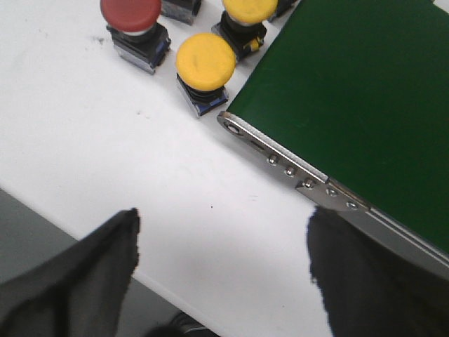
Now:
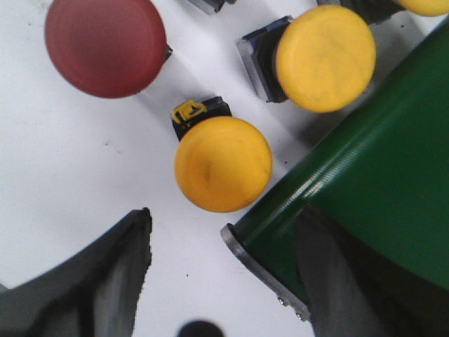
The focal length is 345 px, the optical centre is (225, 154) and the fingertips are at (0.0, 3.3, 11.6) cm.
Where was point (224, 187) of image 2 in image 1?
[206, 68]
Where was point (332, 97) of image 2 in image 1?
[257, 10]
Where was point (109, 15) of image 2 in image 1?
out of view
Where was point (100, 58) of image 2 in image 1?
[127, 6]
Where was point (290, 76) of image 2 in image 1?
[230, 2]
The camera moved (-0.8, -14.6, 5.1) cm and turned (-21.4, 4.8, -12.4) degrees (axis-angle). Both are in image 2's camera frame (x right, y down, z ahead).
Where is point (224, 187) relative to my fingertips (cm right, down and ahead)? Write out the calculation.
Match in image 1: (206, 68)
Lens distortion: small
Corrected for the turn = (206, 68) rotated by (21.4, -4.8, 12.4) degrees = (209, -98)
Parallax in y = -98 - 187 = -285 px
Pixels from centre = -98 - 154 = -252 px
Depth = (focal length * move down - pixels from centre * move ahead) / parallax = (345 * (-14.6) - (-252) * 5.1) / (-285) = (-5037 - (-1285.2)) / (-285) = -3751.8 / (-285) = 13.2 cm
Right of the camera = (x - centre x) * depth / focal length = (224 - 225) * 13.2 / 345 = 0.0 cm
Down from the camera = (y - centre y) * depth / focal length = (187 - 154) * 13.2 / 345 = 1.3 cm
Offset = (right, down, depth) - fingertips = (0.0, 1.3, 13.2) - (0.0, 3.3, 11.6) = (0.0, -2.0, 1.6) cm
Would closing now pinch that exact spot? no
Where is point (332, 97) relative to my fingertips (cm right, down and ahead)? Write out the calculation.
Match in image 1: (257, 10)
Lens distortion: small
Corrected for the turn = (257, 10) rotated by (21.4, -4.8, 12.4) degrees = (287, -165)
Parallax in y = -165 - 97 = -262 px
Pixels from centre = -165 - 154 = -319 px
Depth = (focal length * move down - pixels from centre * move ahead) / parallax = (345 * (-14.6) - (-319) * 5.1) / (-262) = (-5037 - (-1626.9)) / (-262) = -3410.1 / (-262) = 13.0 cm
Right of the camera = (x - centre x) * depth / focal length = (332 - 225) * 13.0 / 345 = 4.0 cm
Down from the camera = (y - centre y) * depth / focal length = (97 - 154) * 13.0 / 345 = -2.1 cm
Offset = (right, down, depth) - fingertips = (4.0, -2.1, 13.0) - (0.0, 3.3, 11.6) = (4.0, -5.4, 1.4) cm
Would closing now pinch that exact spot? no
